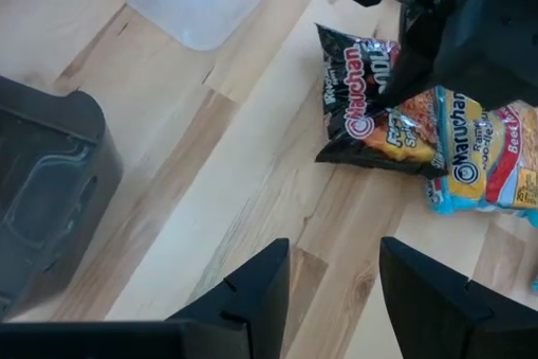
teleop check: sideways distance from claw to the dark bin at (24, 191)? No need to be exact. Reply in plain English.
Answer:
Relative to the jaws, the side-to-side position of the dark bin at (24, 191) is 0.21 m to the left.
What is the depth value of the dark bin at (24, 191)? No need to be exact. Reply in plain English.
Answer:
The distance between the lens and the dark bin at (24, 191) is 0.25 m.
